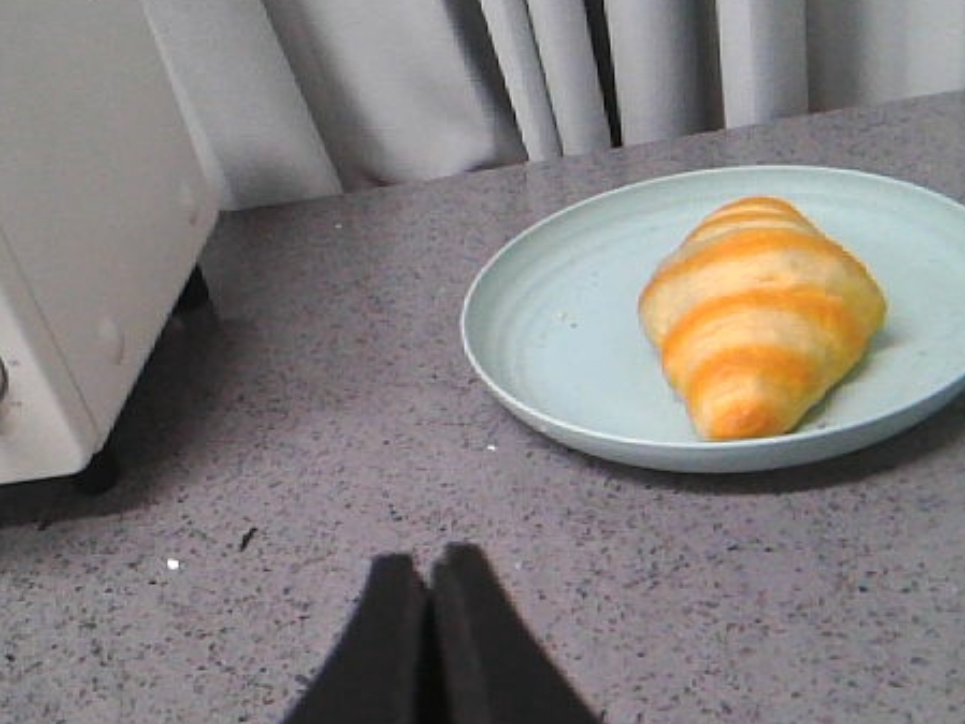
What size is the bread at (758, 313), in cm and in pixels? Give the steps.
Real size ~ 7.4 cm
Endpoints: (680, 392), (830, 241)
Apparent size = sqrt((830 - 680)**2 + (392 - 241)**2) = 213 px
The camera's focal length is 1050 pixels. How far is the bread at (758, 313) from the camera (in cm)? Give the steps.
Depth = focal length * real size / apparent size = 1050 * 7.4 / 213 = 36.5 cm
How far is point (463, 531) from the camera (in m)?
0.36
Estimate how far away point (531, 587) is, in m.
0.33
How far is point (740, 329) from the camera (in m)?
0.35
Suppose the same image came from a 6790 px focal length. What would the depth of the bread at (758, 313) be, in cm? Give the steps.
Depth = focal length * real size / apparent size = 6790 * 7.4 / 213 = 235.9 cm
